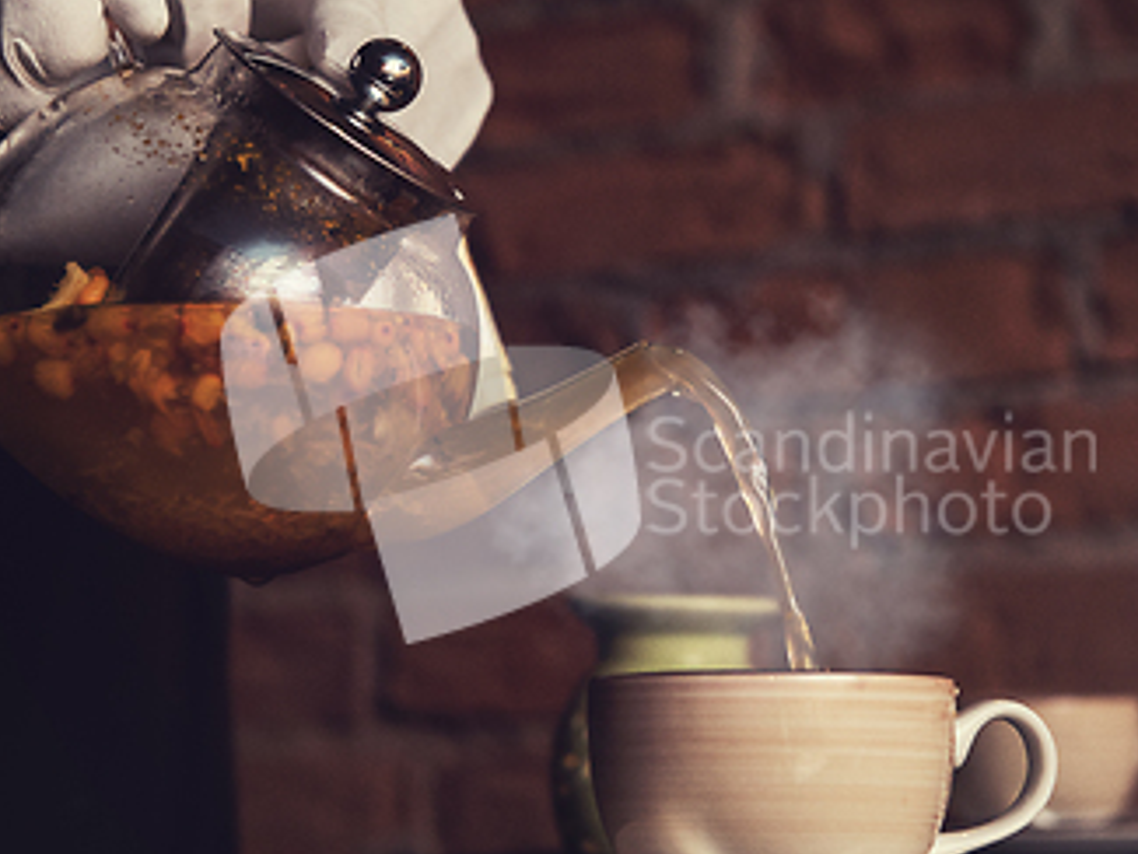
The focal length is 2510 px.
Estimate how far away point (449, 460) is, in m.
0.748
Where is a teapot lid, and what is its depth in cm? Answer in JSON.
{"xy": [358, 110], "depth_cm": 71.3}
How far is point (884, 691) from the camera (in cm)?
65.7
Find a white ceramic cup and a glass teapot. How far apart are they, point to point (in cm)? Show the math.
White ceramic cup: at (793, 778), depth ≈ 65.0 cm
Glass teapot: at (222, 302), depth ≈ 68.6 cm
Difference across the image ≈ 19.8 cm
Depth difference = 68.6 - 65.0 = 3.6 cm
Total distance = √(difference across the image² + depth difference²) = √(19.8² + 3.6²) = 20.1 cm
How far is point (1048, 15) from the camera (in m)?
1.125
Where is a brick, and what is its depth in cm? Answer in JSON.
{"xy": [1066, 148], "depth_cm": 111.2}
